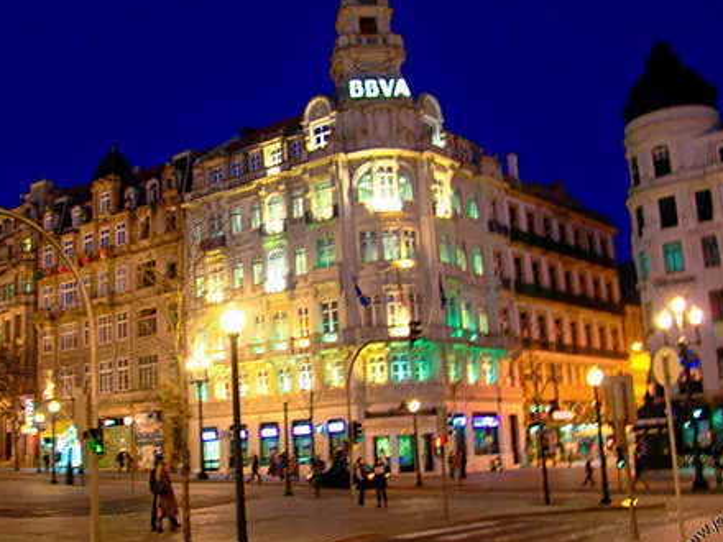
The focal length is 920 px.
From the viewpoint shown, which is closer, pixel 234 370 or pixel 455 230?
pixel 234 370

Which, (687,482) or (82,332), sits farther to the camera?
(82,332)

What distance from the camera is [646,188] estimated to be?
57.3 metres

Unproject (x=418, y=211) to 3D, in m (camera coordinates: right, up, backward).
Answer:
(3.28, 3.55, -54.89)

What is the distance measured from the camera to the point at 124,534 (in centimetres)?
2112

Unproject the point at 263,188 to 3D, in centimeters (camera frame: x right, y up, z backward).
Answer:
(-634, 537, -5890)

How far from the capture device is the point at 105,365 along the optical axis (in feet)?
217

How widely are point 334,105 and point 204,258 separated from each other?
13502 mm

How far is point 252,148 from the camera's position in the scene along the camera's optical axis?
60.4 meters

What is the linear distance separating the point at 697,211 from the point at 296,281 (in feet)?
77.7

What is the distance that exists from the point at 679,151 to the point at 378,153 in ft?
58.2

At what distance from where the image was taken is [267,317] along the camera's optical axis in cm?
5782

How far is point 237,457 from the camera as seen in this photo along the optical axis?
15.7 metres

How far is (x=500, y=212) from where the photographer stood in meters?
63.8

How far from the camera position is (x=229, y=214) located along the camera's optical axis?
60.9 m

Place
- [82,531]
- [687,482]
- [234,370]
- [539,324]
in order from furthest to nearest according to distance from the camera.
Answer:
[539,324] → [687,482] → [82,531] → [234,370]

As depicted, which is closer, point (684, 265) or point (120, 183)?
point (684, 265)

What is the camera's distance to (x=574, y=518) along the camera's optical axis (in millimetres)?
24634

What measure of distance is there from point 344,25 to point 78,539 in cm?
4426

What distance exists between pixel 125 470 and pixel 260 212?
1917cm

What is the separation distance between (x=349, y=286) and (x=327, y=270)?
1.77 m

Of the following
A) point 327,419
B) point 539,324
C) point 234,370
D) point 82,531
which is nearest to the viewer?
point 234,370

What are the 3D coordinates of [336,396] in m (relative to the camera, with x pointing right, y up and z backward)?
(-1.54, -7.39, -54.01)
